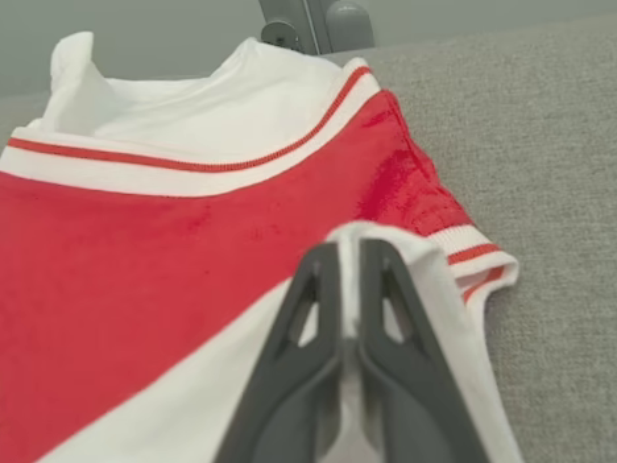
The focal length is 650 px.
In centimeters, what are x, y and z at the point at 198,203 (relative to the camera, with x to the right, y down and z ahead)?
(-3.5, -0.9, 20.8)

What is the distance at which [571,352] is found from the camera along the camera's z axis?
15.8 centimetres

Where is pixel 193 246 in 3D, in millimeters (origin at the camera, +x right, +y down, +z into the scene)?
(-35, 4, 198)

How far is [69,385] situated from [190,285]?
0.136 ft

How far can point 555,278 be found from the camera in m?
0.172

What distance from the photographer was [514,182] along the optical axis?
198 millimetres

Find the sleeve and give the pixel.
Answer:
(472, 255)

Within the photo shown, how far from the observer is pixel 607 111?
0.212 metres

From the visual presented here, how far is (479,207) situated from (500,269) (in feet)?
0.088

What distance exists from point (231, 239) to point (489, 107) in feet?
0.339

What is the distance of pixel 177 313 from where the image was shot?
183mm

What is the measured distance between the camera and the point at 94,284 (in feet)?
0.648

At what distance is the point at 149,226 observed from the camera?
0.208m

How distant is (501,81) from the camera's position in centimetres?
23.7
